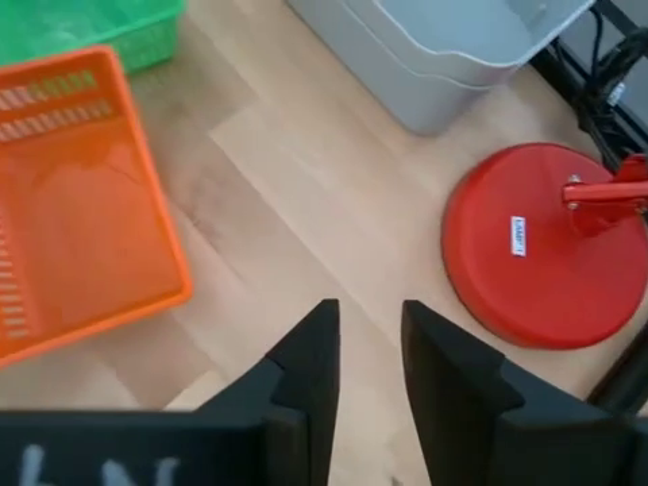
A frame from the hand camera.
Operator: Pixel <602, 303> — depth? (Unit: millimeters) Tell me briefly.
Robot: Around 293 mm.
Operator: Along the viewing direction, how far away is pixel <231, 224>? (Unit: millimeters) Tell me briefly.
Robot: Its depth is about 297 mm.
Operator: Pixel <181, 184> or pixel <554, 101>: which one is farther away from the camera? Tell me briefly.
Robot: It would be pixel <554, 101>.
